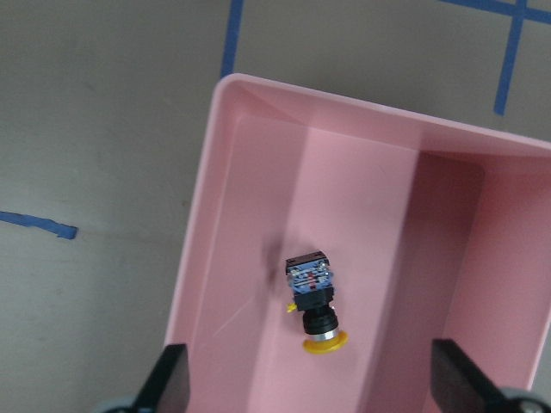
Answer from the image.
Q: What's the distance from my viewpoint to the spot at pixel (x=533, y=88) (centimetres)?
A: 34.2
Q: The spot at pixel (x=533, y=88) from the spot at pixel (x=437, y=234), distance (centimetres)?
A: 15.0
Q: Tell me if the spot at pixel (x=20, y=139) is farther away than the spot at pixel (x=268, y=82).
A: Yes
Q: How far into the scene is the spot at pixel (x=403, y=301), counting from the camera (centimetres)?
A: 35.5
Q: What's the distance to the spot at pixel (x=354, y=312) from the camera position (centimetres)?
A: 35.4
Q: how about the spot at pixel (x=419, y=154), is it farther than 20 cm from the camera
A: Yes
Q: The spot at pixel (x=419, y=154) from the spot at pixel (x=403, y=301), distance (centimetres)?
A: 13.0
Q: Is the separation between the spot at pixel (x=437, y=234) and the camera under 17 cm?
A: No
